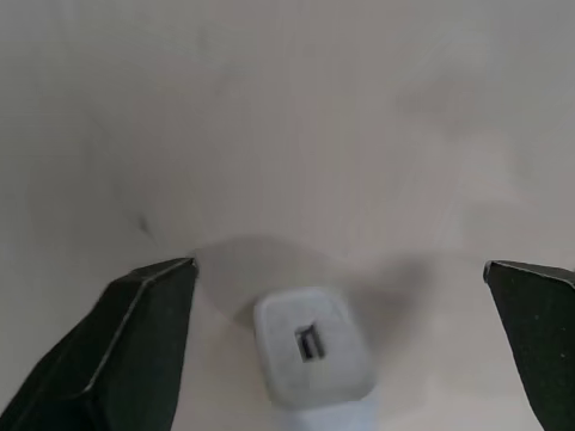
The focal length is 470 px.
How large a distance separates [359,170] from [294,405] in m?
0.06

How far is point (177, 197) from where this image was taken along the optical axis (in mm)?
104

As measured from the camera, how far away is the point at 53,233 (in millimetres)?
103

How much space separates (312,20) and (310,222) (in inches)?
1.74

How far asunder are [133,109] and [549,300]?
8.5cm

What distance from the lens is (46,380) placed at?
61mm

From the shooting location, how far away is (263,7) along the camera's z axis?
0.09m

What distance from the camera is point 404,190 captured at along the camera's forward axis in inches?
4.45

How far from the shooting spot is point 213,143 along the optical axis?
0.330 feet

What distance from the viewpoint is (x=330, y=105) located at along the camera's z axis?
0.332 feet

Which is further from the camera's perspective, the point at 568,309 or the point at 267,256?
the point at 267,256

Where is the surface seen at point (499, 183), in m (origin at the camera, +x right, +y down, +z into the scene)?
(0.053, -0.008, 0.117)

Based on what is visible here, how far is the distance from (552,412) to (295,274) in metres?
0.06

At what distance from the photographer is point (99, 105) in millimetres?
94

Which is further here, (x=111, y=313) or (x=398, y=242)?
(x=398, y=242)

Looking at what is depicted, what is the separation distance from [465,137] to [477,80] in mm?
13

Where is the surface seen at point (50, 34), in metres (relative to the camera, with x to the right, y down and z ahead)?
(-0.043, -0.033, 0.087)

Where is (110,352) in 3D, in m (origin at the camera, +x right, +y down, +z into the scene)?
(-0.024, 0.019, 0.064)

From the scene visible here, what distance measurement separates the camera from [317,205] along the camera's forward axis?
111 millimetres

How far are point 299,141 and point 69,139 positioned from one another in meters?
0.05

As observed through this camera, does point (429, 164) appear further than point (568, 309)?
Yes
